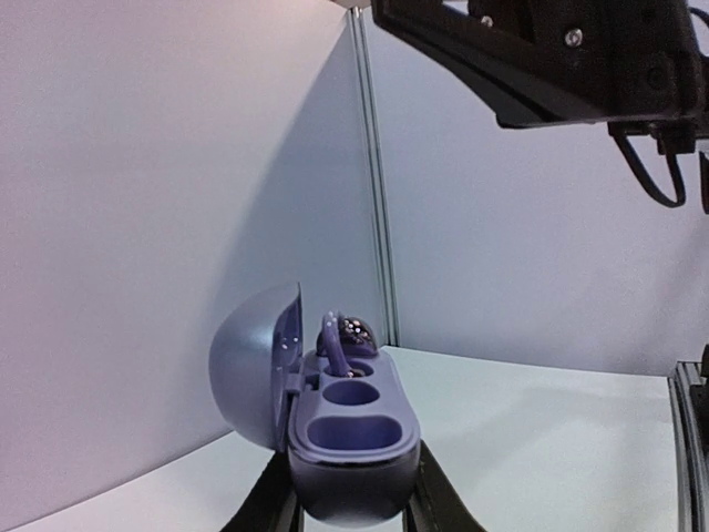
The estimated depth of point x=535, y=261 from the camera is 0.755 m.
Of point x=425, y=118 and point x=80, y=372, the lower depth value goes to point x=80, y=372.
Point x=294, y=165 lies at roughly 0.753 m from the camera.
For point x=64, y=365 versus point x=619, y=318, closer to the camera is point x=64, y=365.
